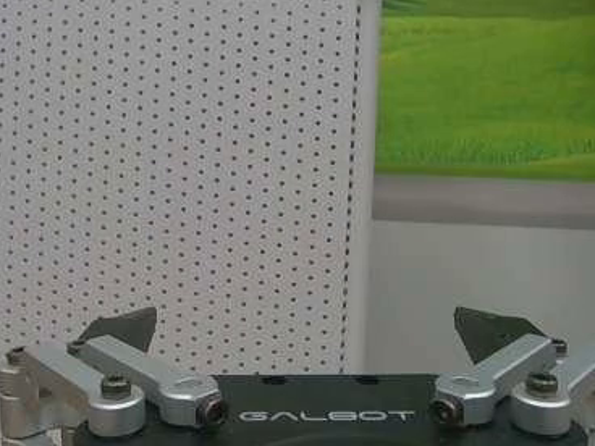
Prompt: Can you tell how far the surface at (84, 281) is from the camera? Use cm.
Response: about 66.8 cm

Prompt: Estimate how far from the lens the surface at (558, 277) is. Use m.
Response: about 1.151 m

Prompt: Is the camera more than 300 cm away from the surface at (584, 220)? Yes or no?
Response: no

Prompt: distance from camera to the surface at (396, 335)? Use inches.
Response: about 46.6 in

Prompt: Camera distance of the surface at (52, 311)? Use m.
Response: about 0.673 m

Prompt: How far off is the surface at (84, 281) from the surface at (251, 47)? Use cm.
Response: about 30.0 cm

